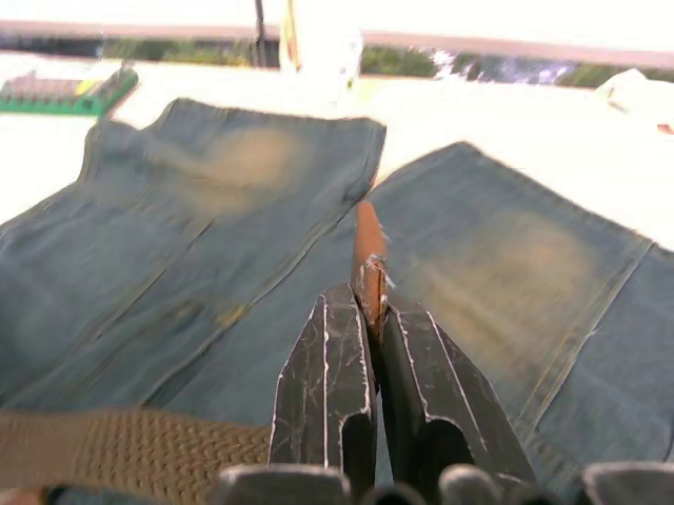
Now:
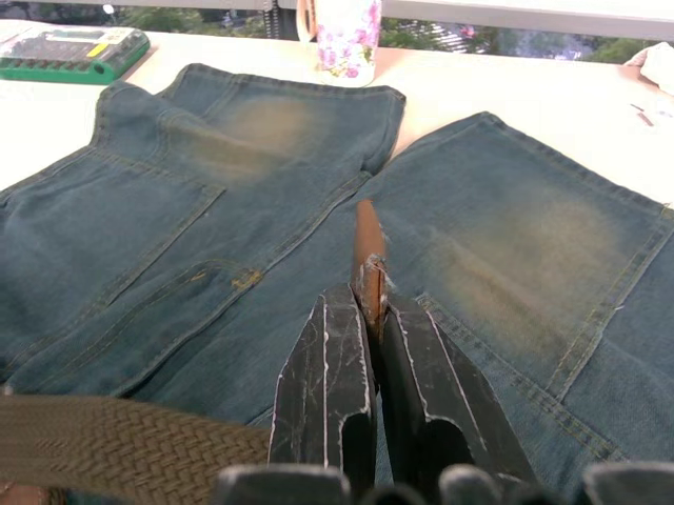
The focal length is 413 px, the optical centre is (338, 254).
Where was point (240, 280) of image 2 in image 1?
[225, 315]
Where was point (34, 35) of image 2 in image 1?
[23, 73]
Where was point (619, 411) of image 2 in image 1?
[592, 437]
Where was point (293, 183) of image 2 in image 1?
[276, 216]
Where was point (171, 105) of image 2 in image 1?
[157, 140]
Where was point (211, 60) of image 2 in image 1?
[197, 94]
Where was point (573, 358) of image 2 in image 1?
[547, 384]
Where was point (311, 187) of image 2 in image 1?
[293, 220]
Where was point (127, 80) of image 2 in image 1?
[115, 115]
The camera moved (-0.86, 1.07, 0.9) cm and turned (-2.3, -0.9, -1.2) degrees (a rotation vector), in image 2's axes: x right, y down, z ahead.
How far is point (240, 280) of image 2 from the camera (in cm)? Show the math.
Same point in image 1: (225, 315)
Lens distortion: small
With the camera's turn undone = (225, 315) rotated by (2.3, 0.9, 1.2) degrees = (231, 296)
Disparity in y = 296 - 280 = 16 px
Pixels from centre = 296 - 254 = 42 px
Depth = (focal length * move down - pixels from centre * move ahead) / disparity = (413 * 1.07 - 42 * 0.9) / 16 = (441.91 - 37.8) / 16 = 404.11 / 16 = 25.3 cm
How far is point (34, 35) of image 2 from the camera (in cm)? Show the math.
Same point in image 1: (23, 73)
Lens distortion: too large to triangulate
Estimated depth: about 50.0 cm
